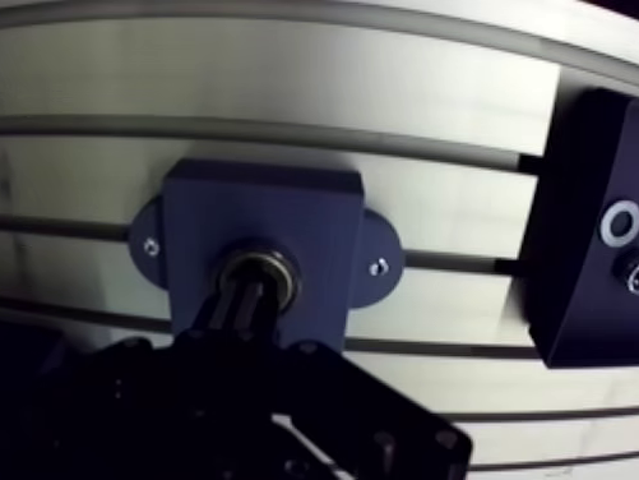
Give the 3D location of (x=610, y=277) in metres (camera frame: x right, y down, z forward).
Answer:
(0.142, 0.018, 0.209)

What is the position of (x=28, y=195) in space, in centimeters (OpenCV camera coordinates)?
(-13.8, -2.2, 20.2)

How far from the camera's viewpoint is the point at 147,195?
0.663ft

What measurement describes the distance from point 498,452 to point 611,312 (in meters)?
0.120

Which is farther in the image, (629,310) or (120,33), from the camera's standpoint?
(629,310)

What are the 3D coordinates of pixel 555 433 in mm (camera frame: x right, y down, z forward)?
(150, 123, 268)

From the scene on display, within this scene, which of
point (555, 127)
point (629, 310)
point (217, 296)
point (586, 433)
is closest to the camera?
point (217, 296)

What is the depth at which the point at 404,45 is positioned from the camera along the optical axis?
17.3 centimetres

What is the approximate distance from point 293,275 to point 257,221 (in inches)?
0.95

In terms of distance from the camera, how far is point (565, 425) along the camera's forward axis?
10.45 inches

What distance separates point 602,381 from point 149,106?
11.11 inches

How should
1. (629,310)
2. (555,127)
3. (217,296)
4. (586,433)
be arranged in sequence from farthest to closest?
(586,433) > (629,310) > (555,127) > (217,296)

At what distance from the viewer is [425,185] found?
19.9 cm

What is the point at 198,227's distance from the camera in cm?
18.1

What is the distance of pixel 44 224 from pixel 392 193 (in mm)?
168

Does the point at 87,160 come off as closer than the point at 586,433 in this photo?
Yes

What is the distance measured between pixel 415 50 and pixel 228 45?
71mm

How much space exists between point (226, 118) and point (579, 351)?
0.196 metres

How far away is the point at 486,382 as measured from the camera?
24.6cm

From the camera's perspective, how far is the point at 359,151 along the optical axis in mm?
194

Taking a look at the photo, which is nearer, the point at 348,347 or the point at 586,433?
the point at 348,347

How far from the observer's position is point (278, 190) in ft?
0.574

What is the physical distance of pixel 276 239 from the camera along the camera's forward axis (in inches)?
7.18
